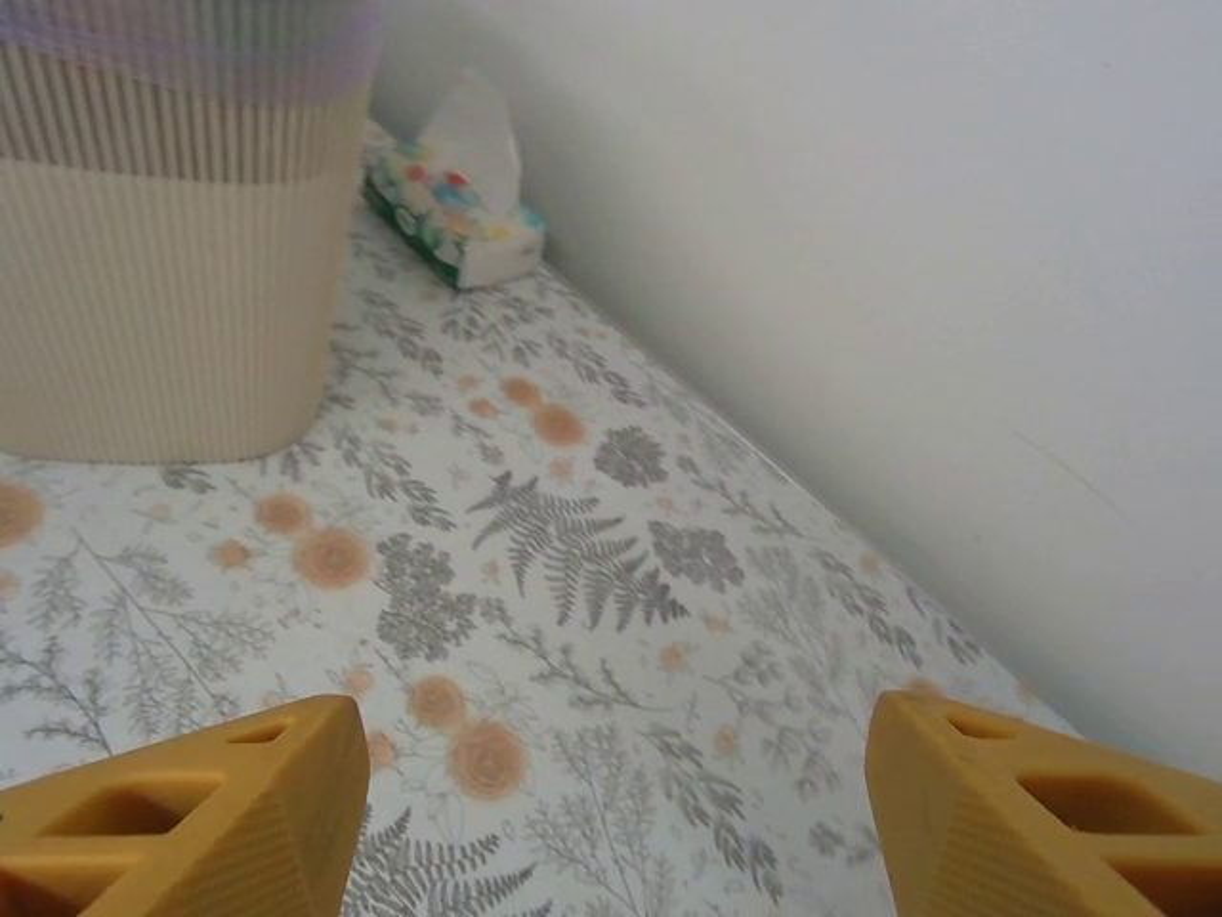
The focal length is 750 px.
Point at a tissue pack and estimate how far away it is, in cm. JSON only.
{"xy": [443, 186], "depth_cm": 63.1}
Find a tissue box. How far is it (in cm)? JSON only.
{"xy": [472, 247], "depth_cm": 60.8}
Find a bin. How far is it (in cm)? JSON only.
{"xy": [180, 134], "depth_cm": 28.8}
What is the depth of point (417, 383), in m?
0.549
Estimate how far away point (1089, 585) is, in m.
0.537
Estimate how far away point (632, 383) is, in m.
0.624
